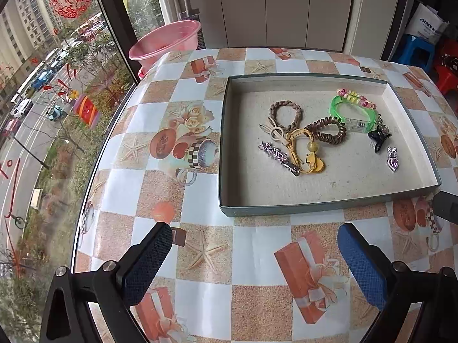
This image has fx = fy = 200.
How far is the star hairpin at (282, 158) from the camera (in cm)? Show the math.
Physical size: about 6.1 cm
Edges: (261, 142), (300, 172)
Size in the image = sqrt((300 - 261)^2 + (172 - 142)^2) = 49 px
Distance = focal length * physical size / size in the image = 200 * 6.1 / 49 = 24.9 cm
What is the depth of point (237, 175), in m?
0.242
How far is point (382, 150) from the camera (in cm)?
24.7
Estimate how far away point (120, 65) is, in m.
0.814
